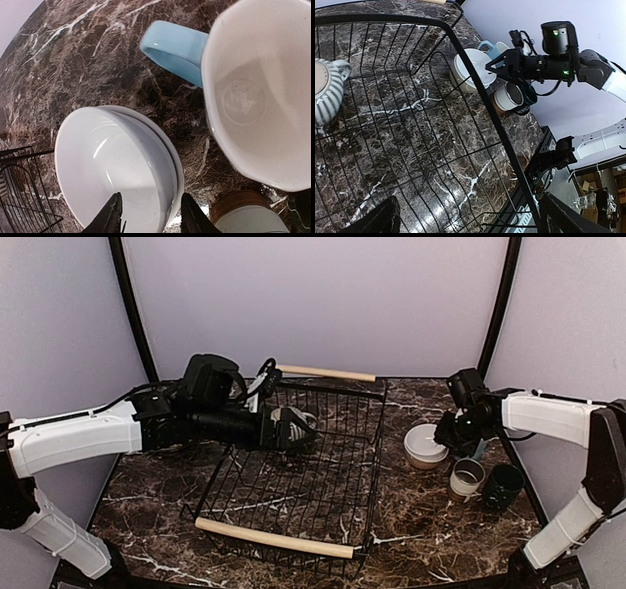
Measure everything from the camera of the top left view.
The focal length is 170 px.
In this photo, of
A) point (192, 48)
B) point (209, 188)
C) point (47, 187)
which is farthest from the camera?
point (47, 187)

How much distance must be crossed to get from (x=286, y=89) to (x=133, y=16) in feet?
0.604

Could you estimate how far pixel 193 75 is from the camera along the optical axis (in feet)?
0.381

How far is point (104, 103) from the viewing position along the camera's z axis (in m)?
0.193

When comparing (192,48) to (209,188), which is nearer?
(192,48)

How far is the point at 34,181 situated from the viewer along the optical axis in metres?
0.242

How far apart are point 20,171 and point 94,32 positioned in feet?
1.000

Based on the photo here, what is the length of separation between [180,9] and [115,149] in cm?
16.7

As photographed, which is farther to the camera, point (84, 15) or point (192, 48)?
point (84, 15)

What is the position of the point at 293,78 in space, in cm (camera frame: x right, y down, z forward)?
(10.5, -2.8, 8.9)

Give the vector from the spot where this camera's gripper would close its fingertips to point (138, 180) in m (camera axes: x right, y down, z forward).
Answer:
(-0.011, 0.002, 0.041)

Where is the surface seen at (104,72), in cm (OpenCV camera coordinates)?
(-5.7, -5.4, 19.2)

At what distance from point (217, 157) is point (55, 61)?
0.259 metres

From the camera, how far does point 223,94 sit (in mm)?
144

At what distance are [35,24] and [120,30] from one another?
0.717 feet

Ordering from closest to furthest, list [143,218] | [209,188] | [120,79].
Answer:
1. [143,218]
2. [209,188]
3. [120,79]

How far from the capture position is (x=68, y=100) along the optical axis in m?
0.209

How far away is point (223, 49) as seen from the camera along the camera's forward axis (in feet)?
0.211

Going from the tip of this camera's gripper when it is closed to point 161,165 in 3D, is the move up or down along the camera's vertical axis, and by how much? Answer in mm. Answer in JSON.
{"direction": "up", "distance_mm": 27}

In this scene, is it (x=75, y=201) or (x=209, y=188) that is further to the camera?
(x=209, y=188)

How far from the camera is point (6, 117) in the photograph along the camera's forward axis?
0.272 m

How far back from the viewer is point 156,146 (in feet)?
0.302

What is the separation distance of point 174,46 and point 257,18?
0.140ft

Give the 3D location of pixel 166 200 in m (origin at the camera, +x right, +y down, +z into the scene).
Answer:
(0.008, 0.043, 0.079)

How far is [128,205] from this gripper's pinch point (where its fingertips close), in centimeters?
5.0

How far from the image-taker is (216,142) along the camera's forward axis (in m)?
0.156

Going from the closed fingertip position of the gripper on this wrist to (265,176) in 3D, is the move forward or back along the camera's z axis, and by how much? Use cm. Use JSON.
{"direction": "back", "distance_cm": 4.7}
